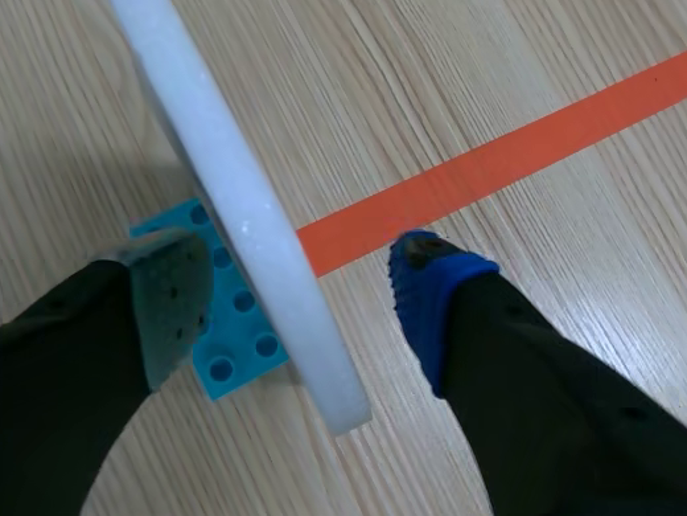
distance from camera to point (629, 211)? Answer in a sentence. Point (629, 211) appears at a camera distance of 22.2 cm.
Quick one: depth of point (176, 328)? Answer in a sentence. Relative to the camera, point (176, 328) sits at a depth of 9.9 cm.
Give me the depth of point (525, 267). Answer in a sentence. The image puts point (525, 267) at a depth of 21.3 cm.
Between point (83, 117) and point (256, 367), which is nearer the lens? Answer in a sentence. Between point (256, 367) and point (83, 117), the one closer to the camera is point (256, 367).
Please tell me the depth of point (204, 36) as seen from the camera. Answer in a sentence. The image puts point (204, 36) at a depth of 21.3 cm.
